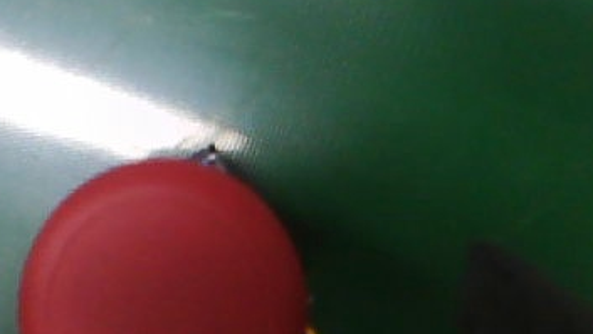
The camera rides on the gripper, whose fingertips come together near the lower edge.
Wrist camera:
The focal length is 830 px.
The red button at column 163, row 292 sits 0.8 centimeters from the gripper's fingertips.
